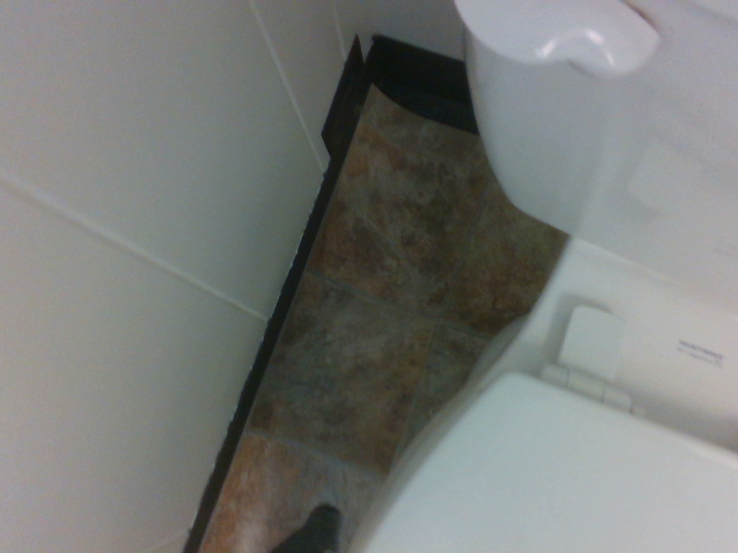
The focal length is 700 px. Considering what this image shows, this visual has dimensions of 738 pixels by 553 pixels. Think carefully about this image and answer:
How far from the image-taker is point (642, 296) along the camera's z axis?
0.489 m

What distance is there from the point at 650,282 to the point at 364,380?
42.6 centimetres

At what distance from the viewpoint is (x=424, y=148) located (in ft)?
2.947

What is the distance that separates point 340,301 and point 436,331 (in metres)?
0.123

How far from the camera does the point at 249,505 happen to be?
32.49 inches

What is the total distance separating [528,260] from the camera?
2.815 feet

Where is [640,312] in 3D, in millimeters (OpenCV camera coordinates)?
(186, 30, 486)

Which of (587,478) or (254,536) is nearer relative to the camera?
(587,478)

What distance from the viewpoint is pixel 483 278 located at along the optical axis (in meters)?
0.858

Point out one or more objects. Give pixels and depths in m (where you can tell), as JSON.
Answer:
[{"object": "glossy lever", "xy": [577, 35]}, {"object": "seat hinge", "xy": [588, 358], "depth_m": 0.469}, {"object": "tiled floor", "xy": [347, 358], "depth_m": 0.851}]

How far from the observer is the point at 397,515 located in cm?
41.7

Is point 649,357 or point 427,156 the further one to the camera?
point 427,156

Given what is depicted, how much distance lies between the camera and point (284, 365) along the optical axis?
0.855 metres

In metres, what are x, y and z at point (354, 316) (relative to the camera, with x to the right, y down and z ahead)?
(-0.020, 0.057, 0.859)

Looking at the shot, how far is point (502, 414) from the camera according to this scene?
16.70 inches

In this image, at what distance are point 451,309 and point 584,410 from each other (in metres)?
0.435

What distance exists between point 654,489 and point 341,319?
1.651 feet
